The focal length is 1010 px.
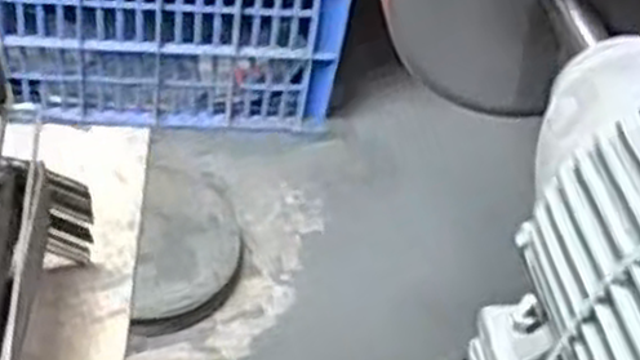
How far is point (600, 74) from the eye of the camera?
0.70 metres

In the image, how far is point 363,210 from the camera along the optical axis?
154.3 centimetres

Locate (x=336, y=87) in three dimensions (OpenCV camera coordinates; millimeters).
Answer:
(26, -155, 1671)

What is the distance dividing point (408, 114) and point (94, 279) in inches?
40.05

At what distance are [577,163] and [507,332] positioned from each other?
0.13 m

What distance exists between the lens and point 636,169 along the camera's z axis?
1.948 feet

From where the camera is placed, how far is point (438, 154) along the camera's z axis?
1587 millimetres

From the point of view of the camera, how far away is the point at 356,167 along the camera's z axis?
1.60 m

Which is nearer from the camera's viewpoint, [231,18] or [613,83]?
[613,83]

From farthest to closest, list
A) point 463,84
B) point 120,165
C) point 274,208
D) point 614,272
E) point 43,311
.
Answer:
point 274,208, point 463,84, point 120,165, point 43,311, point 614,272

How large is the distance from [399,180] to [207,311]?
0.40 m

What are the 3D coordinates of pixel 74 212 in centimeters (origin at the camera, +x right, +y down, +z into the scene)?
(-16.4, 2.2, 67.0)

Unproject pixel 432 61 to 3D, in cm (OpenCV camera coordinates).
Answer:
(10.6, -11.2, 95.4)

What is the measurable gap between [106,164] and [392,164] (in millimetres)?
875

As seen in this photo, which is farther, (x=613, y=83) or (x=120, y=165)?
(x=120, y=165)

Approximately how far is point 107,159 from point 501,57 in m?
0.39

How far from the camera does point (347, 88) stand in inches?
65.91

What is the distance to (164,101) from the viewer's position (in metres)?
1.66

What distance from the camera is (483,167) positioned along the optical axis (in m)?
1.54

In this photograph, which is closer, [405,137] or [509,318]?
[509,318]

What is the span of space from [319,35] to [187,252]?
0.44m

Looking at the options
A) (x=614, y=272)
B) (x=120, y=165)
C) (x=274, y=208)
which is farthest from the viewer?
(x=274, y=208)

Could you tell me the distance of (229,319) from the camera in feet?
4.41
